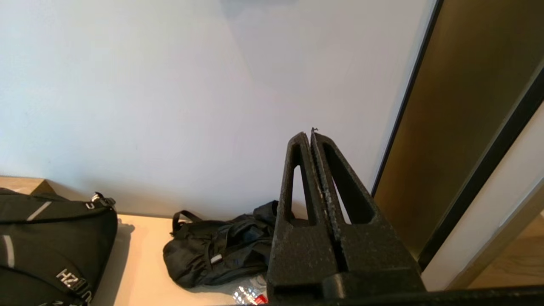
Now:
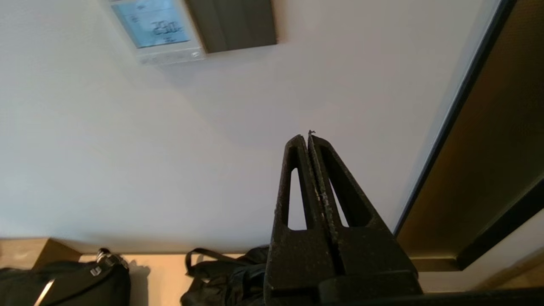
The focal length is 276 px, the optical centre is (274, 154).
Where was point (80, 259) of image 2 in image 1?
hidden
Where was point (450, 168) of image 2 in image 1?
[413, 131]
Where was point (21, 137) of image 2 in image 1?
[88, 46]
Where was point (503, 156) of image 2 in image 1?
[451, 124]
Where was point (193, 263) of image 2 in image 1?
[180, 220]
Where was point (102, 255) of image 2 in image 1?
[96, 196]
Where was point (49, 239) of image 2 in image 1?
[44, 180]
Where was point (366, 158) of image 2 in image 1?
[353, 109]
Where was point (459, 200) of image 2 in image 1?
[420, 173]
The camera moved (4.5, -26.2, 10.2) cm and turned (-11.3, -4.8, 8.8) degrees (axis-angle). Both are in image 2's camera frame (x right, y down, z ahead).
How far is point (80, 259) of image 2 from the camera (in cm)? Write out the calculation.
Match in image 1: hidden, so can't triangulate
Estimated depth ≈ 96.5 cm
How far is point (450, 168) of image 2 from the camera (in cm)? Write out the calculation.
Match in image 1: (413, 131)
Lens distortion: small
Without the rotation = (413, 131) rotated by (11.3, 4.8, -8.8) degrees = (441, 47)
Shift in y = 47 - 168 = -121 px
Pixels from centre = 47 - 154 = -107 px
Depth = (focal length * move down - pixels from centre * move ahead) / shift = (276 * (-26.2) - (-107) * 10.2) / (-121) = (-7231.2 - (-1091.4)) / (-121) = -6139.8 / (-121) = 50.7 cm
